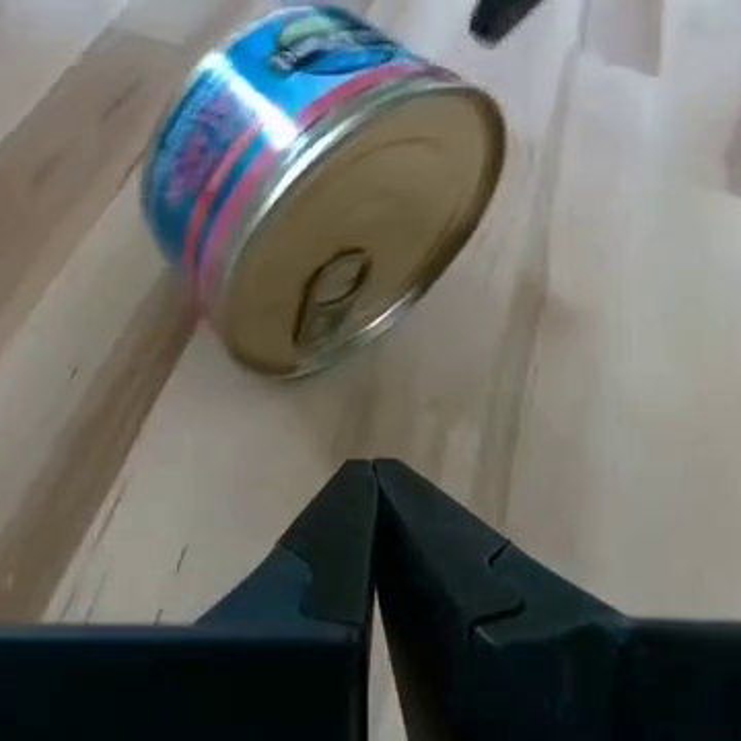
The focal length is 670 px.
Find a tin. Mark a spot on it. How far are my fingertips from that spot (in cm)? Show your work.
Where the fingertips would meet: at (378, 492), depth: about 11.0 cm
Tin: at (328, 153), depth: about 12.8 cm
Ahead = object depth - fingertip depth = 12.8 - 11.0 = 1.8 cm
Right of the fingertips: about -0.8 cm
Down from the fingertips: about -6.2 cm
Total distance = sqrt(ahead^2 + right^2 + down^2) = sqrt(1.8^2 + (-0.8)^2 + (-6.2)^2) = 6.5 cm
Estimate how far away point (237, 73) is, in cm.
13.8
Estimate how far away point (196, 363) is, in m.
0.190
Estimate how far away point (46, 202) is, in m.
0.211
